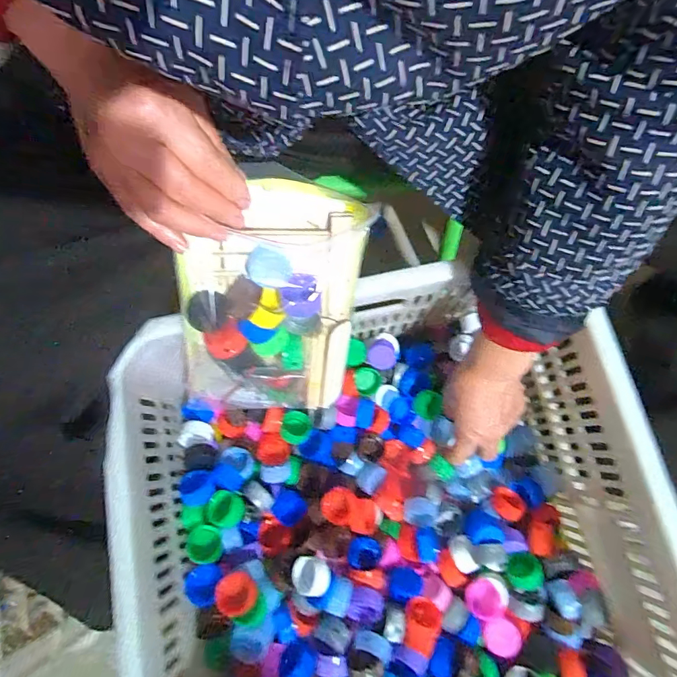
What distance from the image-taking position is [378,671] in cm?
39.0

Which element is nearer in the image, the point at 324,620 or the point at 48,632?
the point at 324,620

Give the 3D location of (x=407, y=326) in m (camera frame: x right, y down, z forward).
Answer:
(0.079, -0.014, 0.511)

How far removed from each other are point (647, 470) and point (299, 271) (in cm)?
30.8

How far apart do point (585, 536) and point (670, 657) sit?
0.347ft

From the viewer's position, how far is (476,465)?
483 millimetres

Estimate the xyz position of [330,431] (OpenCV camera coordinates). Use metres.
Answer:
(-0.009, 0.101, 0.481)

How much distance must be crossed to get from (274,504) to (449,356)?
0.266 m

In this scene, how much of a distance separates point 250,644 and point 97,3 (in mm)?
475

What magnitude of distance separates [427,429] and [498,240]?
0.248 m

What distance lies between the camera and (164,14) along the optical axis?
157mm

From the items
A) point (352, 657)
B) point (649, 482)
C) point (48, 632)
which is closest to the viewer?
point (649, 482)

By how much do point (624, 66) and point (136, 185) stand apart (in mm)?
264

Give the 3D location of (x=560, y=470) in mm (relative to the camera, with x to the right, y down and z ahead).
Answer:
(227, 135, 453)

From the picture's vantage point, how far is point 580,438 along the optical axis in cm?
42.3

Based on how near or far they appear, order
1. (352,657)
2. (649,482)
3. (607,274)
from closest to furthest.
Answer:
(607,274) < (649,482) < (352,657)

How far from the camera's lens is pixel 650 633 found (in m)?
0.371

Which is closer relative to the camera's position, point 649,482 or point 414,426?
point 649,482

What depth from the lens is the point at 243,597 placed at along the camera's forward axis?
39.3 centimetres

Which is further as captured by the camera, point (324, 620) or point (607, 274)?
point (324, 620)

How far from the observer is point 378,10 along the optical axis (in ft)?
0.552

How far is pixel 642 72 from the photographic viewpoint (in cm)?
21.0

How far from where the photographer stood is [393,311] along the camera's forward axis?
45.9cm
